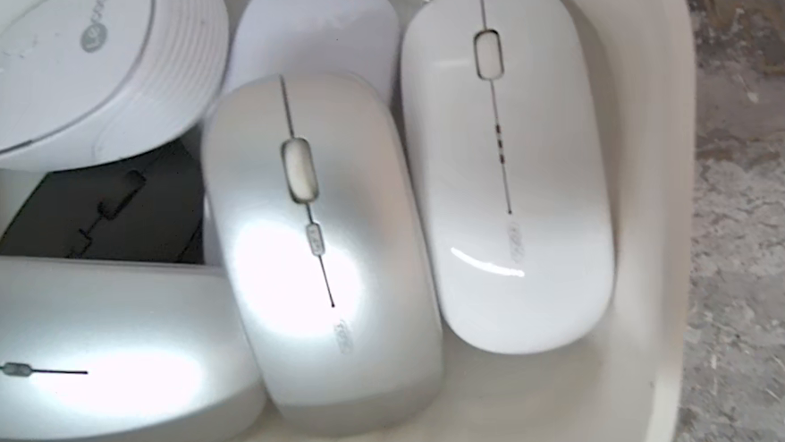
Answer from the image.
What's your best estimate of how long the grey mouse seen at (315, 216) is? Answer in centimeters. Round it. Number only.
10
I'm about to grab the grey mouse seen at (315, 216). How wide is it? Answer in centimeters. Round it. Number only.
6
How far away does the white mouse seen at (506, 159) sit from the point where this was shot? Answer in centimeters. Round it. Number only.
18
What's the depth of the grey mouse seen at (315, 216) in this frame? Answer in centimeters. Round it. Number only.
17
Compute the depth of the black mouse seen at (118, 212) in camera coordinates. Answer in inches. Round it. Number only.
8
